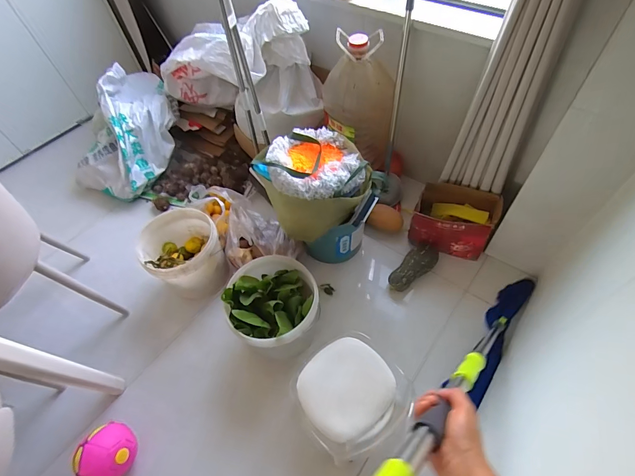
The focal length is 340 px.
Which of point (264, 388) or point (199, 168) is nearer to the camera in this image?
point (264, 388)

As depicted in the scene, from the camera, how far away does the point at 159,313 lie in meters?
1.257

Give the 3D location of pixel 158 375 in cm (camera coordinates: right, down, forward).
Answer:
(-52.5, 45.5, 115.2)

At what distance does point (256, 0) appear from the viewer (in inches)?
47.70

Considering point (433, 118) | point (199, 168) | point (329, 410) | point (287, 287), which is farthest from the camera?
point (199, 168)

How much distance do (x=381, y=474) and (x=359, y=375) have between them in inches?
25.86

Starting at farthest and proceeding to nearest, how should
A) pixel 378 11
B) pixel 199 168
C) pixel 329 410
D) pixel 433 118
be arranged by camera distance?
pixel 199 168, pixel 433 118, pixel 378 11, pixel 329 410

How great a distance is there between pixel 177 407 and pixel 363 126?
1.154 m

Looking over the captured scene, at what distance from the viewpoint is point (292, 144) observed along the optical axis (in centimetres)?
104.6

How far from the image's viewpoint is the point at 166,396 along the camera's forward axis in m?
1.136

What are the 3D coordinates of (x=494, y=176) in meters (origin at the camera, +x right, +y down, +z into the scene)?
(0.594, -0.206, 1.139)

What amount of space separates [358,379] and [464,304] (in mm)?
510

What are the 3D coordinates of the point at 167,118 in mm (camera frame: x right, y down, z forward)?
(-682, -545, 1580)

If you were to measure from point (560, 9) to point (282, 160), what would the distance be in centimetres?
73.0

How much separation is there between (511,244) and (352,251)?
1.813 ft

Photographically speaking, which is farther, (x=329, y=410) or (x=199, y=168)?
(x=199, y=168)

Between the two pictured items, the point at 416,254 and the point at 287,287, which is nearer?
the point at 287,287

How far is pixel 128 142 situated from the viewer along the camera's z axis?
1.502m

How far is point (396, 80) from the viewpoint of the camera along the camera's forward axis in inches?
46.45

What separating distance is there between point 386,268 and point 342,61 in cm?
74.8

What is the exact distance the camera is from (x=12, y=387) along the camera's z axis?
38.15 inches

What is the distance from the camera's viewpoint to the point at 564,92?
0.908 meters

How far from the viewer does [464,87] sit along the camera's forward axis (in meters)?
1.201
